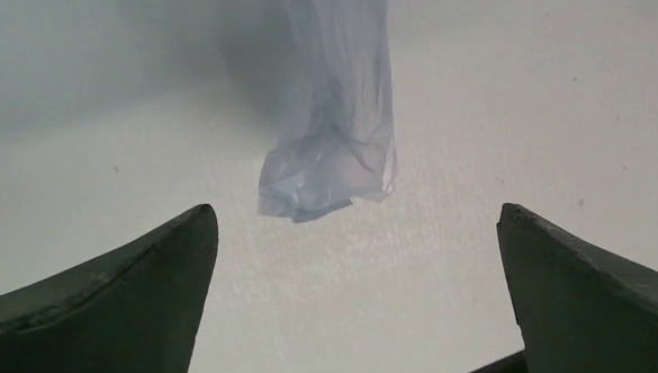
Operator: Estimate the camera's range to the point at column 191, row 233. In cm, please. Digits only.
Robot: 13.0
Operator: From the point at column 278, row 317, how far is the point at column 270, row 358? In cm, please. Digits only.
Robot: 2.4
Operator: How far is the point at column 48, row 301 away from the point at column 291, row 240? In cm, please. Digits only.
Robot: 16.2
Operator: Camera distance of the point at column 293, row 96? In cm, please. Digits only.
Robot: 22.0
